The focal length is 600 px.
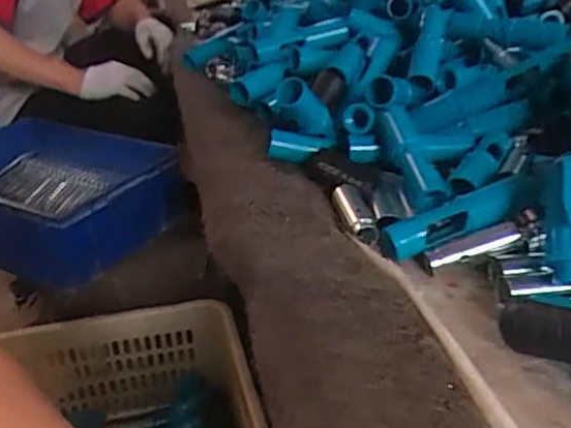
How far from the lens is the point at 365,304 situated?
1.293ft

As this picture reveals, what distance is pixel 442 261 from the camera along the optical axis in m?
0.462

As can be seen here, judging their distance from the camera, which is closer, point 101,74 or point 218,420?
point 218,420

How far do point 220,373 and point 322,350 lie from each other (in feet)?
1.917

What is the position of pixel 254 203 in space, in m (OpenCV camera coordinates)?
(-0.028, -0.010, 0.541)

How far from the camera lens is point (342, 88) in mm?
649

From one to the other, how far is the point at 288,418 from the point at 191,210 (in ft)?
3.653

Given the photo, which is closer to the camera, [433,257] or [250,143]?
[433,257]

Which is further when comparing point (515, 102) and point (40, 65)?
point (40, 65)

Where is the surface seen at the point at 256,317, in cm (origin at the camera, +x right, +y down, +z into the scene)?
(-2.1, 7.5, 42.8)

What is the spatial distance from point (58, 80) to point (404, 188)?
0.917 meters

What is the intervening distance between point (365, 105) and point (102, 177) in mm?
664

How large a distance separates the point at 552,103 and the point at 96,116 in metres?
0.942

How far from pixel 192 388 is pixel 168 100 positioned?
23.83 inches

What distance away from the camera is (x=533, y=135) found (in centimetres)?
60.3

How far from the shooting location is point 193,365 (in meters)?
0.945

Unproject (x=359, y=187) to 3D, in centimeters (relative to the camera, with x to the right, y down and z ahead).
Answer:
(6.7, -2.4, 55.0)

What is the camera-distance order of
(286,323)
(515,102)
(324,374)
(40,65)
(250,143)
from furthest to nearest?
(40,65) → (250,143) → (515,102) → (286,323) → (324,374)

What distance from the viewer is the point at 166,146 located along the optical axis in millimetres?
1043

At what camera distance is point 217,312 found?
913 millimetres

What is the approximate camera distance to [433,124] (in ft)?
1.979

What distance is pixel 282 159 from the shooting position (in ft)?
2.010

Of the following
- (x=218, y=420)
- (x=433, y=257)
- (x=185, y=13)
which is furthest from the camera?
(x=185, y=13)
